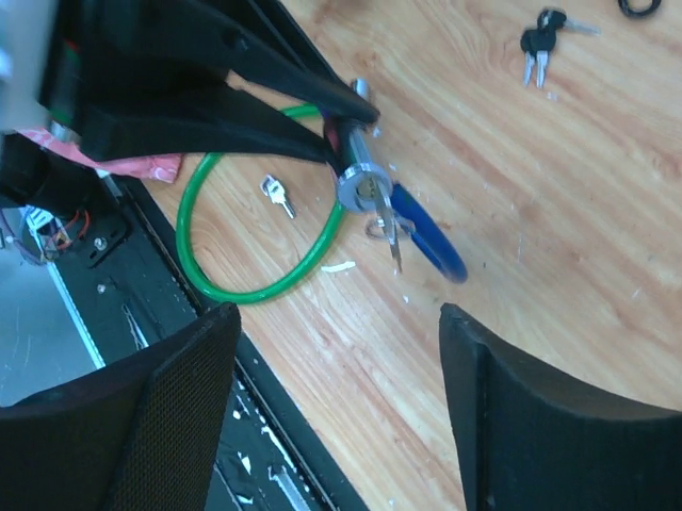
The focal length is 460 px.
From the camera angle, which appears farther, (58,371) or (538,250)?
(58,371)

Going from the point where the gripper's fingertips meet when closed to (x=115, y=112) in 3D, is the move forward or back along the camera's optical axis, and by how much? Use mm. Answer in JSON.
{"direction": "forward", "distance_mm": 18}

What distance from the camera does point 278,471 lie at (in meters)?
0.41

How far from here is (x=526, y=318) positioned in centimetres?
35.9

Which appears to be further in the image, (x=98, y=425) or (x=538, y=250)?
(x=538, y=250)

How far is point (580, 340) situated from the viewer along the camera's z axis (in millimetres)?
342

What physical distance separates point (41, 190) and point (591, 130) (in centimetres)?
54.6

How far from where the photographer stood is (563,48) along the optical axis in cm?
39.6

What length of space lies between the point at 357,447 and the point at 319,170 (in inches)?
10.21

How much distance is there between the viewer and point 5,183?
455 mm

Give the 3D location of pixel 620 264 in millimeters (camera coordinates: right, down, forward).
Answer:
(216, 7, 343)

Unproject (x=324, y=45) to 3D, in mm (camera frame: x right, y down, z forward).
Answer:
(-17, -227, 492)

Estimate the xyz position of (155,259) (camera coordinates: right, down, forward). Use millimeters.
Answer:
(-202, 4, 508)

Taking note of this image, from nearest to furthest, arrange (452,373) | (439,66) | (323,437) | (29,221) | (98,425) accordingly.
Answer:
1. (98,425)
2. (452,373)
3. (323,437)
4. (439,66)
5. (29,221)

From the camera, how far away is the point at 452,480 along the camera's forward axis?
0.35 metres

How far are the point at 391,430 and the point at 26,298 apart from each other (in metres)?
0.47

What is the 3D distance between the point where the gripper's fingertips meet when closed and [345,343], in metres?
0.27

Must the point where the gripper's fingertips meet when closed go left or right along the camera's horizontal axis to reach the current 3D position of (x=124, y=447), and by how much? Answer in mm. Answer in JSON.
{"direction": "left", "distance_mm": 35}

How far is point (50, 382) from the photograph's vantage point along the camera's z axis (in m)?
0.52

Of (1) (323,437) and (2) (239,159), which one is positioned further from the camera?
(2) (239,159)

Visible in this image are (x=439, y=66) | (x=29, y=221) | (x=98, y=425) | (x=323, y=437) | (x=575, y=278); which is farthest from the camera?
(x=29, y=221)

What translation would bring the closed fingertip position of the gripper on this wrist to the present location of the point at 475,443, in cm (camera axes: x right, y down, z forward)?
(3.0, 2.3, -5.0)

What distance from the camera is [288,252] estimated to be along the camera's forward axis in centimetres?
45.1

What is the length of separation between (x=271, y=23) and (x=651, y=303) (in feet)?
1.06

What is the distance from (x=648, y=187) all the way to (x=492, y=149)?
4.95 inches

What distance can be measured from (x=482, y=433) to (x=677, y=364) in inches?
12.18

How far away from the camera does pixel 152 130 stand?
17.9cm
